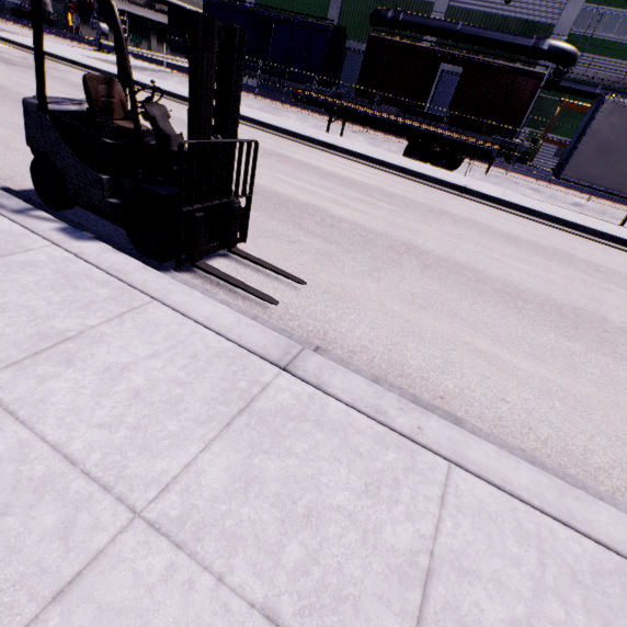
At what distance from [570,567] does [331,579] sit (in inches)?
51.1

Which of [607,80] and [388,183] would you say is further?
[607,80]

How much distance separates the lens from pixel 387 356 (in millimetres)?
3419

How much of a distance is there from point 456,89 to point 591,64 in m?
23.2

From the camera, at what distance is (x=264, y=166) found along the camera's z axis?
355 inches

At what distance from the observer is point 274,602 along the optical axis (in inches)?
54.2

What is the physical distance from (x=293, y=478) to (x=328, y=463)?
0.77 ft

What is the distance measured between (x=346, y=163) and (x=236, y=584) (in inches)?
488

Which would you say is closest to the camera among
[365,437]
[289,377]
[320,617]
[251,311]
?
[320,617]

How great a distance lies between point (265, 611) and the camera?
1.35 m

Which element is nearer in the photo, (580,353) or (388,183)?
(580,353)

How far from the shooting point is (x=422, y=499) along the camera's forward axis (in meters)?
1.92

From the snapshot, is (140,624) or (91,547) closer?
(140,624)

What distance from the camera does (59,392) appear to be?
1.94 metres

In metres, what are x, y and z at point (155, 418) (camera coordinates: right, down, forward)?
(-0.90, 0.60, 1.95)

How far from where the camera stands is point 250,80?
3371cm

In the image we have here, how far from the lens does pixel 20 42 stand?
18.4 meters

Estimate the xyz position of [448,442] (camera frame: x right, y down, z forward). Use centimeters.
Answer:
(89, 85, 229)

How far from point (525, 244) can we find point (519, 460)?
7.52 metres

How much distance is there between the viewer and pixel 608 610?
5.45ft

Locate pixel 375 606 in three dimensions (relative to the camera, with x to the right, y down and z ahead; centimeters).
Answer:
(26, 125, 145)

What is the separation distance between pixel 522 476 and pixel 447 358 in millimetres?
1542

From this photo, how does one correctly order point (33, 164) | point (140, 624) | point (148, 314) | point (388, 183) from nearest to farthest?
point (140, 624) → point (148, 314) → point (33, 164) → point (388, 183)
